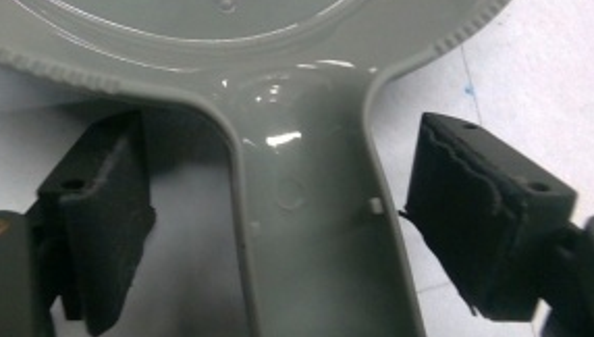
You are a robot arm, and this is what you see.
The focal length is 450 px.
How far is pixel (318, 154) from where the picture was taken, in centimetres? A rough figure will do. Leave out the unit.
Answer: 9
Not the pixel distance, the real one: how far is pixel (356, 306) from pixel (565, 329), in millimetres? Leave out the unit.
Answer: 30
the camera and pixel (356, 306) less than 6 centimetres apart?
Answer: No
